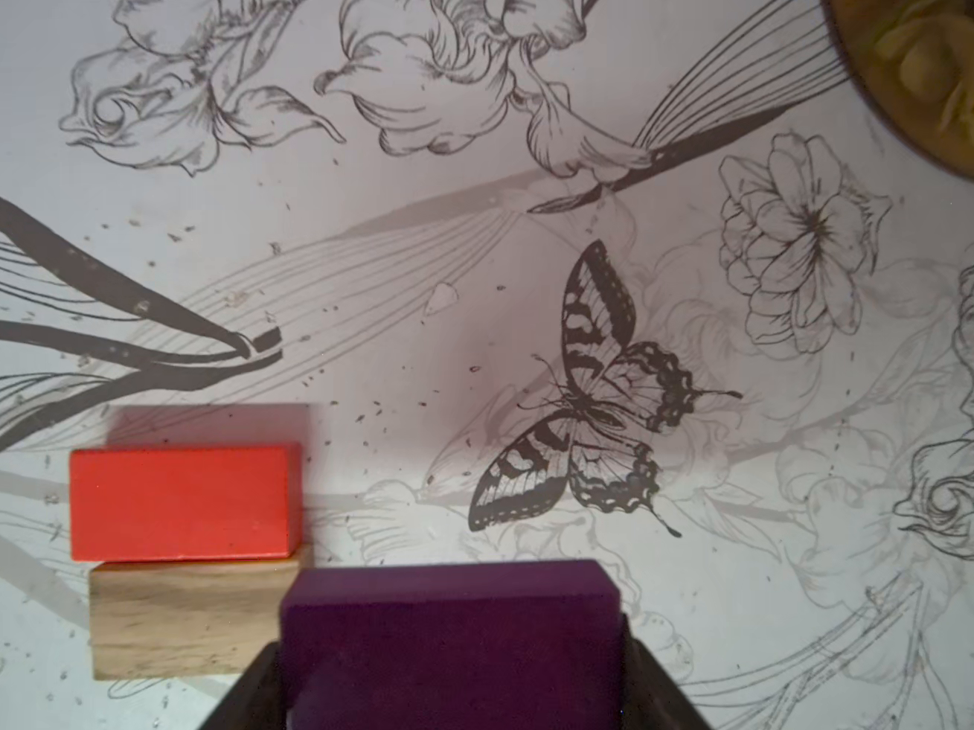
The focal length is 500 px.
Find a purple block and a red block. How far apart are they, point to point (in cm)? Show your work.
Purple block: pixel (437, 662), depth ≈ 8.7 cm
Red block: pixel (208, 504), depth ≈ 14.1 cm
Difference across the image ≈ 6.7 cm
Depth difference = 14.1 − 8.7 = 5.4 cm
Distance = √(difference across the image² + depth difference²) = √(6.7² + 5.4²) = 8.6 cm
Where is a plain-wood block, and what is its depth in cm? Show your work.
Position in the image: (184, 619)
Opposite edges: (196, 562), (205, 673)
Span in pixels = √((205 − 196)² + (673 − 562)²) = 111 px
Physical span ≈ 3.0 cm
Distance = focal length × physical span ÷ span in pixels = 500 × 3.0 ÷ 111 = 13.5 cm
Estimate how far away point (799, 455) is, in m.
0.162
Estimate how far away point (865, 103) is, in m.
0.160
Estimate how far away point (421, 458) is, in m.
0.157
